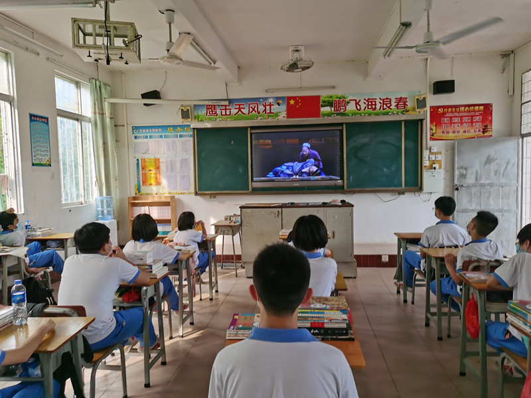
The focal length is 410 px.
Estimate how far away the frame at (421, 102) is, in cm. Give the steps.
Opposite edges: (421, 94), (421, 111)
Actual span ≈ 28.5 cm
Apparent span = 111 - 94 = 17 px
Distance from the camera = focal length * actual span / apparent span = 410 * 28.5 / 17 = 687.4 cm
